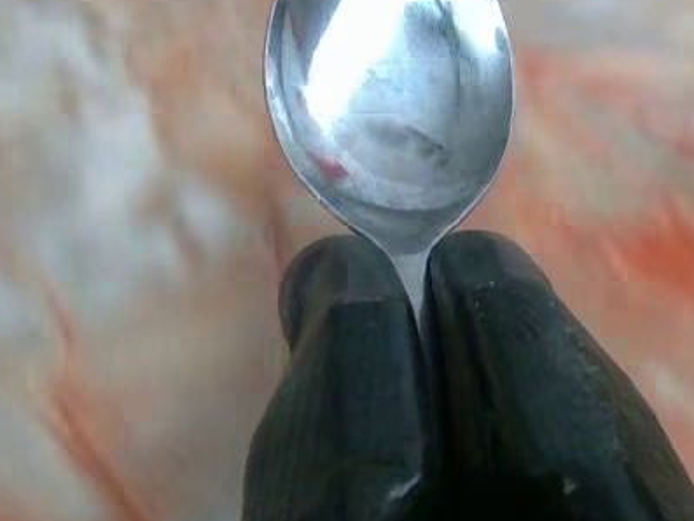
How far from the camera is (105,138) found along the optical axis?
0.178 meters

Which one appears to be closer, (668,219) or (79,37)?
(668,219)

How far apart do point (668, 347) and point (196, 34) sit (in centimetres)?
16.3

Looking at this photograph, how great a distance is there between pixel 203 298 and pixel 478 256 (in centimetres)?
7.1

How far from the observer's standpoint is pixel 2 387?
0.126 meters

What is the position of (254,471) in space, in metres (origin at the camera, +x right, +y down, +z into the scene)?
(-0.009, 0.020, 0.066)

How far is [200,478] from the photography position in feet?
0.376

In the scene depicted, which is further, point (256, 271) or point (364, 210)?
point (256, 271)

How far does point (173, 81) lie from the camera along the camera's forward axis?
7.89 inches

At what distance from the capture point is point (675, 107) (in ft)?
0.675

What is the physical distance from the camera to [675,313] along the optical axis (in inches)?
5.74

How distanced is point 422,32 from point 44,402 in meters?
0.090

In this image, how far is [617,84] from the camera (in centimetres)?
21.3

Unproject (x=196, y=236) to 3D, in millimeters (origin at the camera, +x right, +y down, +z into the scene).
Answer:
(-32, -5, 153)

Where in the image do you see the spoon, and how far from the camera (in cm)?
(392, 74), 10.9 cm

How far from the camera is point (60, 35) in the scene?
217 millimetres

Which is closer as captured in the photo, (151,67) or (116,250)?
(116,250)

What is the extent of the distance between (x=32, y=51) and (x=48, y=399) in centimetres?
12.6
